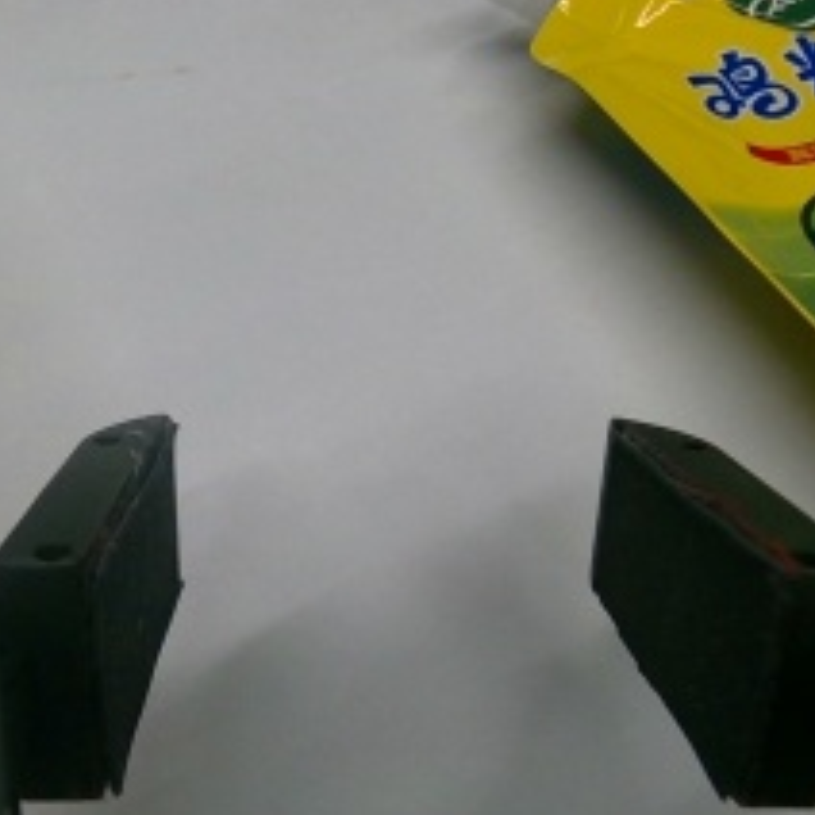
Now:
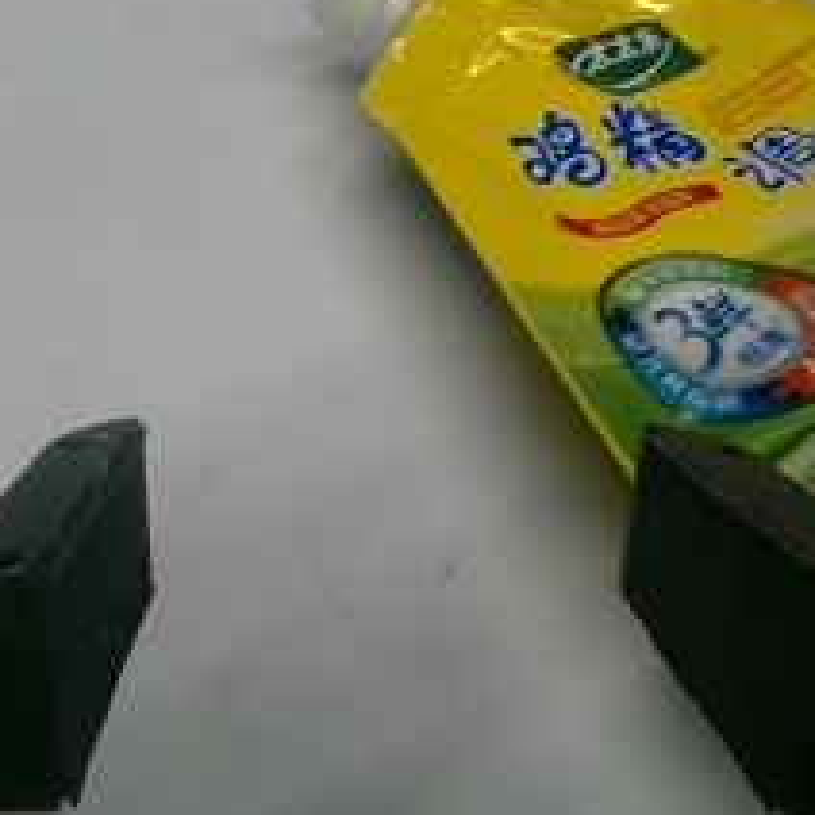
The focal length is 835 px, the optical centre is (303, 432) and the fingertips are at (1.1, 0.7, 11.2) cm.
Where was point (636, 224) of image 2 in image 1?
out of view
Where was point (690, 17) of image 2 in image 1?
out of view
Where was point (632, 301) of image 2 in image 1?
out of view
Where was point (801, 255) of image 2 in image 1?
out of view
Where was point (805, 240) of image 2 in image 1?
out of view
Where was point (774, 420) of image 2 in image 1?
out of view
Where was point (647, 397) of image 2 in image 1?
out of view
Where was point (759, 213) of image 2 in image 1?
out of view
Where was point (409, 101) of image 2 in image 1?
[581, 50]
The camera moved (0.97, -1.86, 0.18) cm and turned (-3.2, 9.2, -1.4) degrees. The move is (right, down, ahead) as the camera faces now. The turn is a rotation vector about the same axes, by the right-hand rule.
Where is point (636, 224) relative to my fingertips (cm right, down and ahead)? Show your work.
Match in image 1: out of view, so can't triangulate
Depth by eye: about 16.0 cm
Right of the camera = (x - centre x) * depth / focal length = (636 - 303) * 16.0 / 835 = 6.4 cm
Down from the camera = (y - centre y) * depth / focal length = (224 - 432) * 16.0 / 835 = -4.0 cm
Offset = (right, down, depth) - fingertips = (6.4, -4.0, 16.0) - (1.1, 0.7, 11.2) = (5.3, -4.7, 4.8) cm
Would the fingertips close on that exact spot? no
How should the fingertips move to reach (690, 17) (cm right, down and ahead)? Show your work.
Match in image 1: out of view, so can't triangulate
Depth by eye: about 20.0 cm
Right of the camera: about 9.4 cm
Down from the camera: about -10.1 cm
Offset = (right, down, depth) - fingertips = (9.4, -10.1, 20.0) - (1.1, 0.7, 11.2) = (8.3, -10.8, 8.8) cm
Would the fingertips close on that exact spot? no
